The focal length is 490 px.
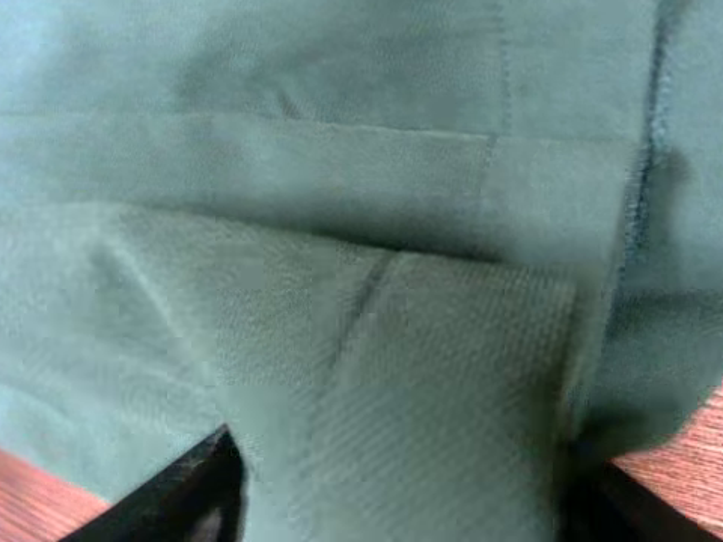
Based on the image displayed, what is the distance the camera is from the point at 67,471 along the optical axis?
18.8 cm

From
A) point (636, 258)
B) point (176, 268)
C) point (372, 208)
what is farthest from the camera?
point (176, 268)

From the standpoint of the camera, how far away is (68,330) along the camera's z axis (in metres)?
0.157

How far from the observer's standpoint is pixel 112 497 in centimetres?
17.7

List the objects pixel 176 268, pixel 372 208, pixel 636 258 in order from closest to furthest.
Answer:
pixel 636 258 → pixel 372 208 → pixel 176 268

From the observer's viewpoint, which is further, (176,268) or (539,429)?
(176,268)

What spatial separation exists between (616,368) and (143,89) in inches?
4.85

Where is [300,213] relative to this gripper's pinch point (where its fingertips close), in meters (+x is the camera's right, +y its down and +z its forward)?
(-0.021, -0.047, 0.013)

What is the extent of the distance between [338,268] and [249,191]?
31 millimetres

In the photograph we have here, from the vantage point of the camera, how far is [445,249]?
3.61 inches

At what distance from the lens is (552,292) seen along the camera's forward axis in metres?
0.080

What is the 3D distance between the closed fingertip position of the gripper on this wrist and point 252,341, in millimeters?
37

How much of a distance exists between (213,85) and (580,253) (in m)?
0.086

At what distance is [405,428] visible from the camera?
8.1 centimetres

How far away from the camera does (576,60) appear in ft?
0.241

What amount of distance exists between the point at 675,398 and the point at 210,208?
0.106m

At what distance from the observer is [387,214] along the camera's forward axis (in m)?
0.097

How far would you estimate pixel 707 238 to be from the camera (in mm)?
70

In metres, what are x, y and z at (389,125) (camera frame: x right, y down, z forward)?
(0.006, -0.028, 0.093)

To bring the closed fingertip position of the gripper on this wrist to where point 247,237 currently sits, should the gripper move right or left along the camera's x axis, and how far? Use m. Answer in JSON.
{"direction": "left", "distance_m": 0.034}

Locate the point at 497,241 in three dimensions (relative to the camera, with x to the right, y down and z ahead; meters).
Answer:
(0.025, -0.005, 0.086)

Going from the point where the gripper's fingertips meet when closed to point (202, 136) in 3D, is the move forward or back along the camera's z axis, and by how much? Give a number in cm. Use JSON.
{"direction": "forward", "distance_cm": 2.3}

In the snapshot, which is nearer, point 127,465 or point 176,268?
point 176,268

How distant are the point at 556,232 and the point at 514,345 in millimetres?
20

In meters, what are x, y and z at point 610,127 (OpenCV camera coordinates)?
(0.039, -0.022, 0.073)

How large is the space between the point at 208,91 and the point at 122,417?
101 mm

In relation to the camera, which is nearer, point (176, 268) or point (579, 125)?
point (579, 125)
